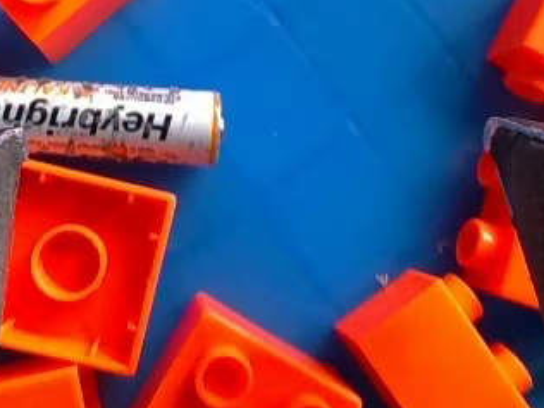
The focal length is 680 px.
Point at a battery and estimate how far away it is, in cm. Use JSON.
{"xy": [83, 121], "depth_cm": 11.4}
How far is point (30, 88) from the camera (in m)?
0.115
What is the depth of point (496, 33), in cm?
13.1
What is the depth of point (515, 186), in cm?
9.6
